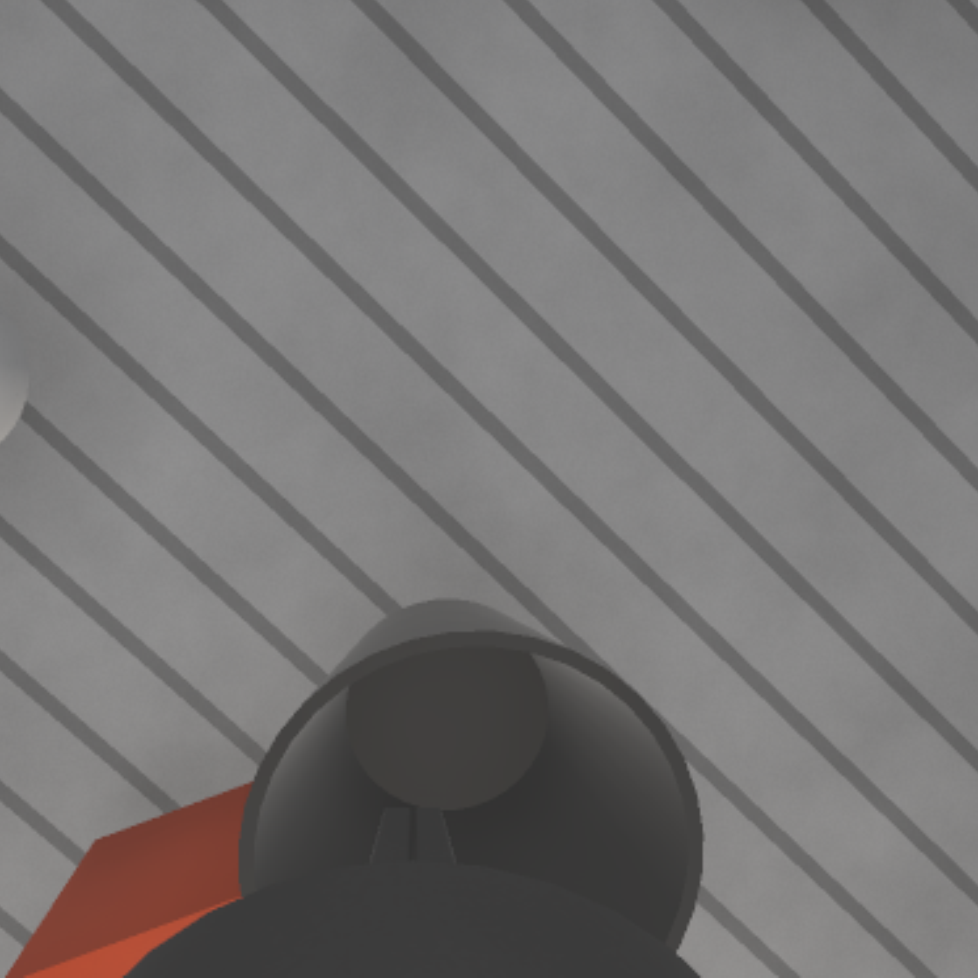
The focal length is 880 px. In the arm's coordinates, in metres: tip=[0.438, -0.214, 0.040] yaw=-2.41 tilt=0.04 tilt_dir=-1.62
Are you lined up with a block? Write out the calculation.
Block: pixel (140, 890)
Spot straight below the gripper: (404, 668)
Error right in the picture ≈ -0.063 m
Error up in the picture ≈ -0.042 m
Picture right, in the arm's axes = (cos(yaw), sin(yaw)) = (cos(-2.41), sin(-2.41)) = (-0.744, -0.668)
Picture up, in the arm's axes = (-sin(yaw), cos(yaw)) = (0.668, -0.744)
Move = error right · picture right + error up · picture up = -0.063 · (-0.744, -0.668) + (-0.042) · (0.668, -0.744) = (0.019, 0.073) m
Goal = tip + move = (0.438, -0.214) + (0.019, 0.073) = (0.457, -0.141) m
Length of the move = √(0.019² + 0.073²) = 0.075 m
Lined up (within 0.02 m)? 0.075 ≥ 0.02, so no
